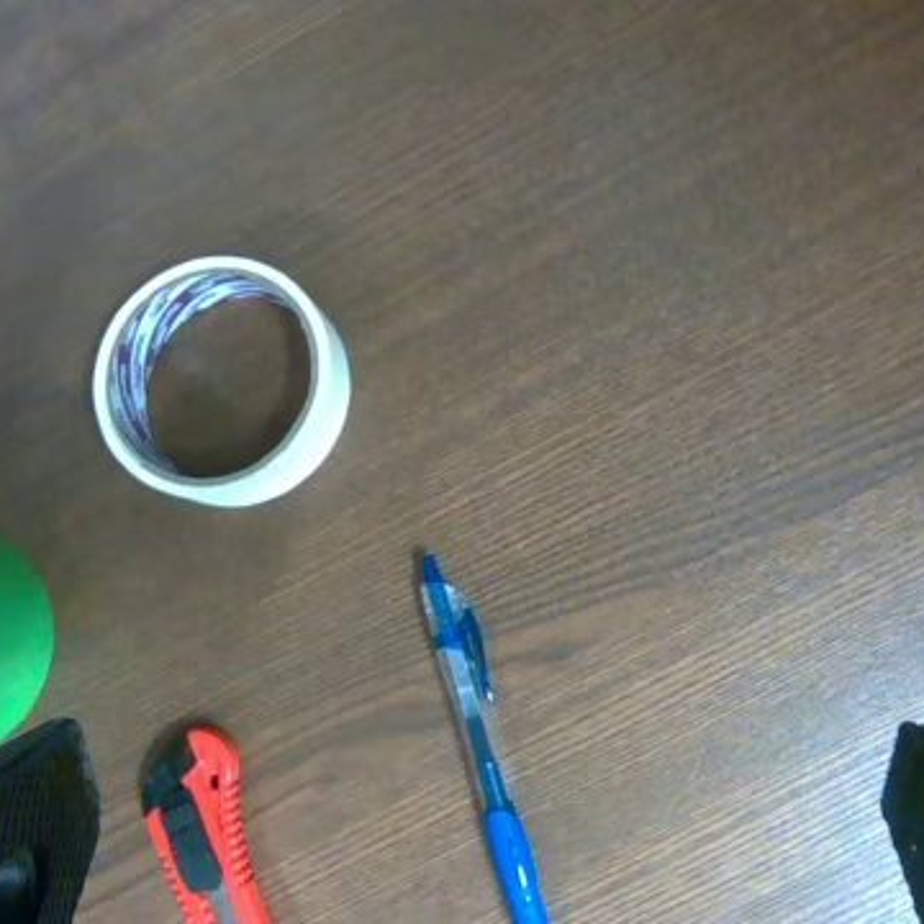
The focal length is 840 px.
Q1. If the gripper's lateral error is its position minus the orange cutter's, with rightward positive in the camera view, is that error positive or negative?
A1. positive

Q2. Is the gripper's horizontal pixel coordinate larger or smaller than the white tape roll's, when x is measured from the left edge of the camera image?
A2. larger

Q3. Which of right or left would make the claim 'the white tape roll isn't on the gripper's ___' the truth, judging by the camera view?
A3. right

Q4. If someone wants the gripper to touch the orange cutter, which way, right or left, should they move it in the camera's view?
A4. left

